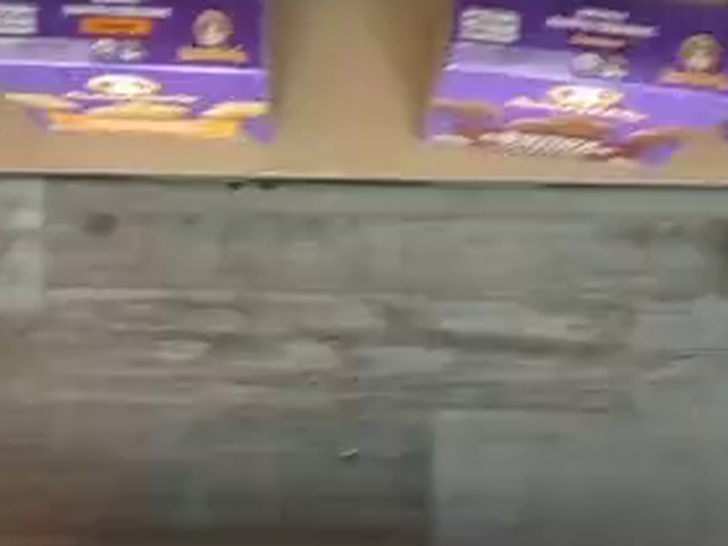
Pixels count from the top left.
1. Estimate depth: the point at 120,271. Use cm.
97.9cm
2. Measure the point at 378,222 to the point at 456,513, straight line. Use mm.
186mm
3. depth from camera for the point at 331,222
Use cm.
98.6cm
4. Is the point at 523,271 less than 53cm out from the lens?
No
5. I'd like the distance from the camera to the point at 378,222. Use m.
0.986m
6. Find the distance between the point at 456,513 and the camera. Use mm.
972mm
